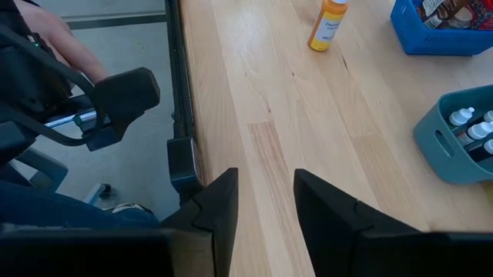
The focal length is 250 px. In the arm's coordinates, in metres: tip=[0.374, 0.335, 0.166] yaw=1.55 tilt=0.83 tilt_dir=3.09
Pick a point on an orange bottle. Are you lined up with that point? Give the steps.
Orange bottle: at (326, 33)
Where the gripper would land if lowered straight down: (250, 230)
Gap right in the image ≈ 0.112 m
Gap up in the image ≈ 0.265 m
Image right, in the arm's axes = (cos(yaw), sin(yaw)) = (cos(1.55), sin(1.55)) = (0.021, 1.000)
Image up, in the arm's axes = (-sin(yaw), cos(yaw)) = (-1.000, 0.021)
Move = gap right × image right + gap up × image up = 0.112 × (0.021, 1.000) + 0.265 × (-1.000, 0.021) = (-0.263, 0.118) m
New position = tip + move = (0.374, 0.335) + (-0.263, 0.118) = (0.111, 0.453) m
Length of the move = √((-0.263)² + 0.118²) = 0.288 m
Lined up (within 0.02 m)? 0.288 ≥ 0.02, so no
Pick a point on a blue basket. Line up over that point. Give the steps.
Blue basket: at (424, 41)
Where the gripper would land if lowered straight down: (250, 230)
Gap right in the image ≈ 0.259 m
Gap up in the image ≈ 0.260 m
Image right, in the arm's axes = (cos(yaw), sin(yaw)) = (cos(1.55), sin(1.55)) = (0.021, 1.000)
Image up, in the arm's axes = (-sin(yaw), cos(yaw)) = (-1.000, 0.021)
Move = gap right × image right + gap up × image up = 0.259 × (0.021, 1.000) + 0.260 × (-1.000, 0.021) = (-0.255, 0.264) m
New position = tip + move = (0.374, 0.335) + (-0.255, 0.264) = (0.119, 0.599) m
Length of the move = √((-0.255)² + 0.264²) = 0.367 m
Lined up before the move (within 0.02 m)? 0.367 ≥ 0.02, so no
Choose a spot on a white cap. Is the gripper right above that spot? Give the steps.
White cap: at (461, 115)
Where the gripper would land if lowered straight down: (250, 230)
Gap right in the image ≈ 0.259 m
Gap up in the image ≈ 0.129 m
Image right, in the arm's axes = (cos(yaw), sin(yaw)) = (cos(1.55), sin(1.55)) = (0.021, 1.000)
Image up, in the arm's axes = (-sin(yaw), cos(yaw)) = (-1.000, 0.021)
Move = gap right × image right + gap up × image up = 0.259 × (0.021, 1.000) + 0.129 × (-1.000, 0.021) = (-0.124, 0.262) m
New position = tip + move = (0.374, 0.335) + (-0.124, 0.262) = (0.250, 0.597) m
Length of the move = √((-0.124)² + 0.262²) = 0.290 m
Lined up (within 0.02 m)? 0.290 ≥ 0.02, so no
